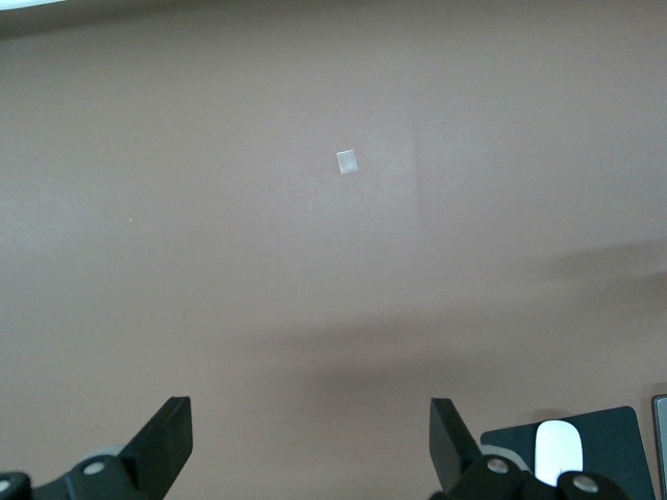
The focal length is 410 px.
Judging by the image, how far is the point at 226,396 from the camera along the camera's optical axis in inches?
23.20

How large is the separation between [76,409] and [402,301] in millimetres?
522

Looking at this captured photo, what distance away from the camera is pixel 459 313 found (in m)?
0.552

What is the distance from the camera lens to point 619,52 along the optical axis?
516mm

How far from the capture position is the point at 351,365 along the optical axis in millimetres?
570

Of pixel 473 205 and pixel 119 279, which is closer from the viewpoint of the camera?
pixel 473 205

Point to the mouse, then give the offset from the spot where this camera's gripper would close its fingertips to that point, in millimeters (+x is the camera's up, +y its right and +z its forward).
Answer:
(558, 449), offset (-198, 306, 370)

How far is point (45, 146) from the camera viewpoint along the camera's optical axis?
23.50 inches

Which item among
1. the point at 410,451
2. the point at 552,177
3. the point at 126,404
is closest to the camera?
the point at 552,177

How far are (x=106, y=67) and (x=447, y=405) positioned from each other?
2.173 ft

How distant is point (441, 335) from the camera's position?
0.556m

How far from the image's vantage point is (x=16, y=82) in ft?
1.952

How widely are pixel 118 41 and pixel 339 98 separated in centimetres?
33.3

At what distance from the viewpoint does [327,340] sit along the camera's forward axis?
1.875ft

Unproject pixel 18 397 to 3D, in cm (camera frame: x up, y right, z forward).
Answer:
(-22.2, -49.4, 62.2)

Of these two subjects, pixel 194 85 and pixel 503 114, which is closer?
pixel 503 114

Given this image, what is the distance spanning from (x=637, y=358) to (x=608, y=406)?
0.075m

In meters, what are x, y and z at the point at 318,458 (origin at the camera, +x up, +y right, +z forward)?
(-0.295, -0.027, 0.581)
